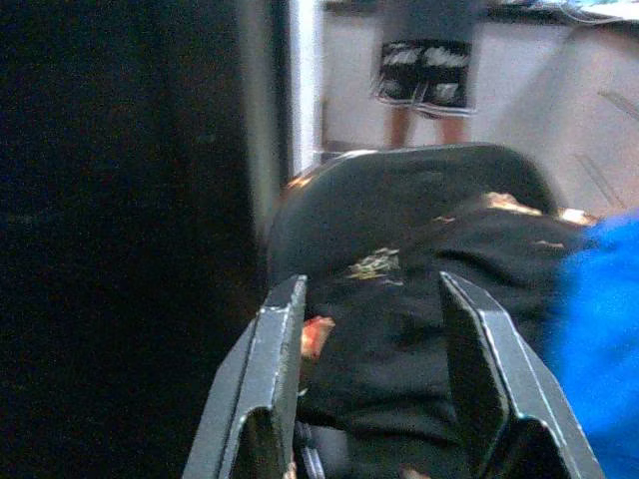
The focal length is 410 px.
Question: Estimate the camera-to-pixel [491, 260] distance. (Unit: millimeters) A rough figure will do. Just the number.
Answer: 279

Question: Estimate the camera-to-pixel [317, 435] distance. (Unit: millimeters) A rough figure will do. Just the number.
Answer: 260

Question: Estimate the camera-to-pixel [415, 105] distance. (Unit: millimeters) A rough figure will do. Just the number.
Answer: 1123

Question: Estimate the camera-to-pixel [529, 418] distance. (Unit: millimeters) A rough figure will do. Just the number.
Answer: 64

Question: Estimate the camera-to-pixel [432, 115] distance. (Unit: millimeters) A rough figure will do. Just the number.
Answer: 1114

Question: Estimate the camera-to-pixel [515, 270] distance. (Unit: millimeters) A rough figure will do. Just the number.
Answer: 268

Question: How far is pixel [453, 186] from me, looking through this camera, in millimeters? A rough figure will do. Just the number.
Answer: 471

